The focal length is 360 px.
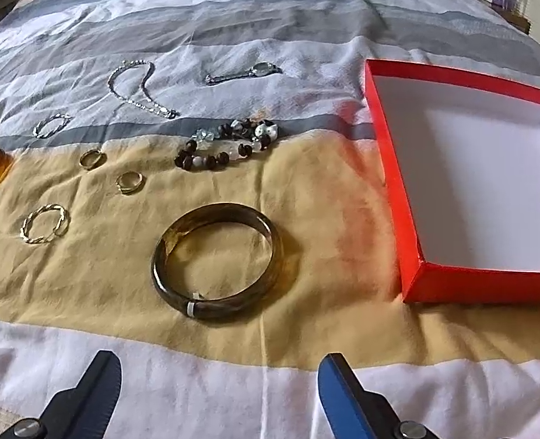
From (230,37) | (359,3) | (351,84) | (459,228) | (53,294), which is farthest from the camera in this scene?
(359,3)

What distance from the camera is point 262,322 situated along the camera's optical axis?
173 mm

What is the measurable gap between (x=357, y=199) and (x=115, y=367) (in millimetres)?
179

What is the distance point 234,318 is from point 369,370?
7.2 cm

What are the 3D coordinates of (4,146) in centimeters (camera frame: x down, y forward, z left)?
(-8.7, 29.6, 27.0)

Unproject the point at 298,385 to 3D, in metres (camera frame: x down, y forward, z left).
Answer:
(0.074, 0.149, -0.014)

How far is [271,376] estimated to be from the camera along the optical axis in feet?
0.499

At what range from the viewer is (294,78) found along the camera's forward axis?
1.100 feet

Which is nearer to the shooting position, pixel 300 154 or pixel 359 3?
pixel 300 154

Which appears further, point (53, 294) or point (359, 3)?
point (359, 3)

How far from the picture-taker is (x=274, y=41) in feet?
1.331

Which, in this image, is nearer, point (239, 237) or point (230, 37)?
point (239, 237)

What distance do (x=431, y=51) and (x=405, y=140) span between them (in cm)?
22.3

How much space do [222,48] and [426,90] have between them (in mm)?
245

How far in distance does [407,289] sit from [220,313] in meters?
0.097

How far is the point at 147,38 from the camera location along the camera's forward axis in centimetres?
46.9

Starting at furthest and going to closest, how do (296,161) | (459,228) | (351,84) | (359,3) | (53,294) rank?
(359,3) > (351,84) > (296,161) > (459,228) > (53,294)

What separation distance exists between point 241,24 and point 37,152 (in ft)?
1.097

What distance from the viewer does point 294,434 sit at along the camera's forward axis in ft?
0.434

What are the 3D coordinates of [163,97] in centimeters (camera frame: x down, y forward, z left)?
(-12.3, 33.0, 10.1)

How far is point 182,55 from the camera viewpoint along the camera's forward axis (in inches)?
15.82

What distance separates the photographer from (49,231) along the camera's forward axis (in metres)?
0.221

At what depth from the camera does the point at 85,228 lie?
0.221 m
